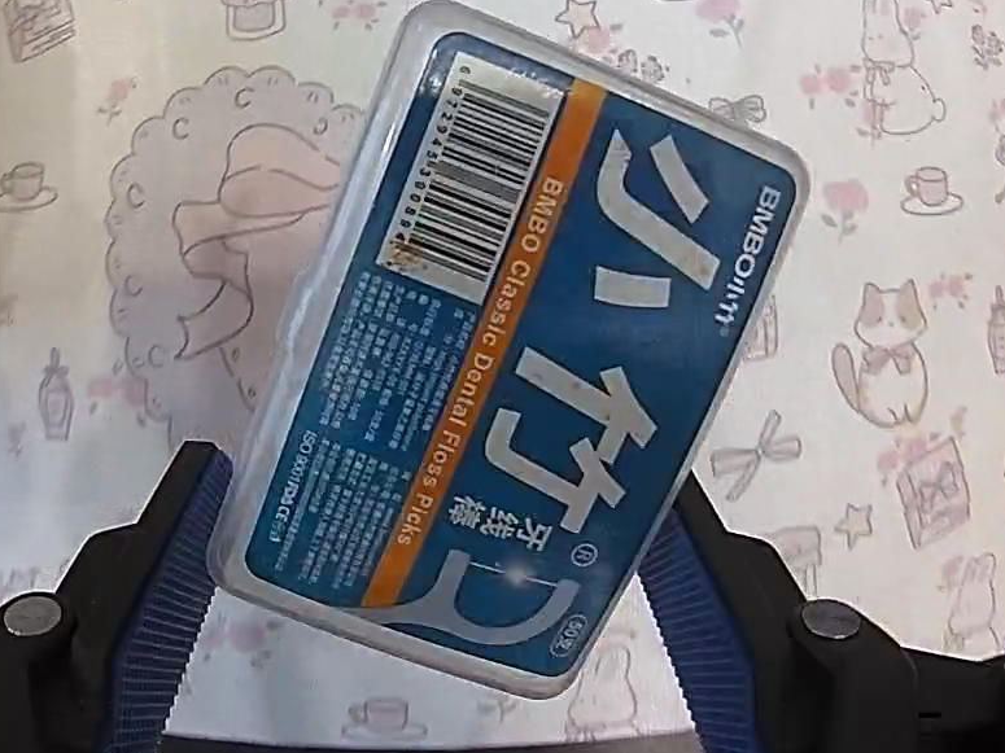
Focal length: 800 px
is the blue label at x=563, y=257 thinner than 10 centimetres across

Yes

